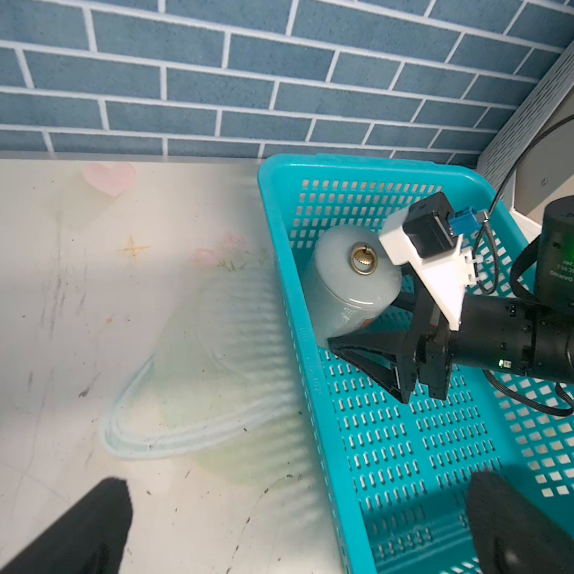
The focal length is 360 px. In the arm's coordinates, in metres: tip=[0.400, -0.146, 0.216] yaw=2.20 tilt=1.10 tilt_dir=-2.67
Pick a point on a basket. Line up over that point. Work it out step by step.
Basket: at (400, 455)
Where the gripper would land: (216, 521)
Error right in the image: about 0.152 m
Error up in the image: about 0.046 m
Image right, in the arm's axes = (cos(yaw), sin(yaw)) = (cos(2.20), sin(2.20)) = (-0.589, 0.808)
Image up, in the arm's axes = (-sin(yaw), cos(yaw)) = (-0.808, -0.589)
Move = error right * image right + error up * image up = 0.152 * (-0.589, 0.808) + 0.046 * (-0.808, -0.589) = (-0.127, 0.096) m
Goal = tip + move = (0.400, -0.146) + (-0.127, 0.096) = (0.273, -0.050) m
Distance to move = sqrt((-0.127)^2 + 0.096^2) = 0.159 m
Already lined up (within 0.02 m)? 0.159 >= 0.02, so no
